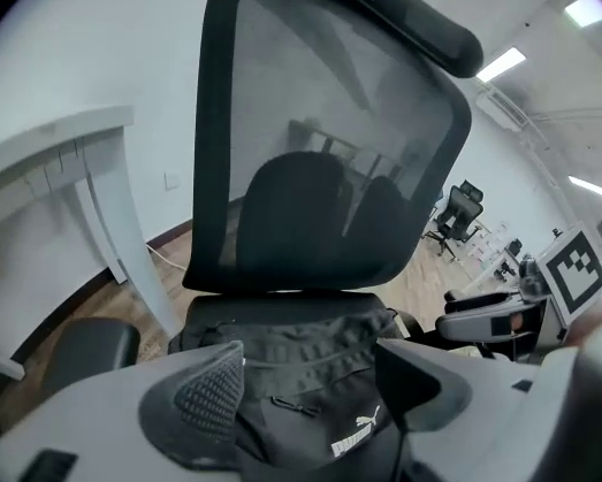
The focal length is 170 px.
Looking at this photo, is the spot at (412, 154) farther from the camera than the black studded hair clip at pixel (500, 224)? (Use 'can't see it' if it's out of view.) can't see it
Work out whether the spot at (423, 297) or the bag at pixel (311, 410) is the more distant one. (Use 'can't see it' if it's out of view.) The spot at (423, 297).
Check whether the distance from the camera to the spot at (227, 177) exceeds 30 centimetres. No.
